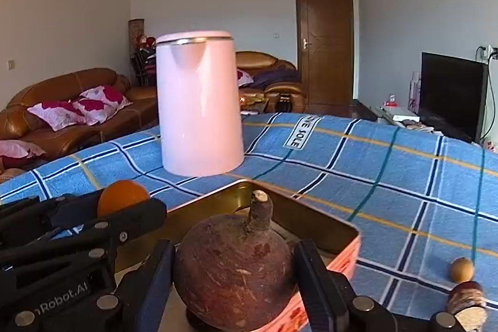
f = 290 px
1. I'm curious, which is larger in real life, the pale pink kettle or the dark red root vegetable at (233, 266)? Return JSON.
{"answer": "pale pink kettle"}
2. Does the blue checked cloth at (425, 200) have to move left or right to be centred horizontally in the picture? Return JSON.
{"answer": "left"}
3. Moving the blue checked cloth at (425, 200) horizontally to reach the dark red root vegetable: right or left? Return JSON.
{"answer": "left"}
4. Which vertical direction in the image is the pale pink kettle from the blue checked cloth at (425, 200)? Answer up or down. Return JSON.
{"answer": "up"}
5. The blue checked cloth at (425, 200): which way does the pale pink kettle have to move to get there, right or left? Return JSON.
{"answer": "right"}
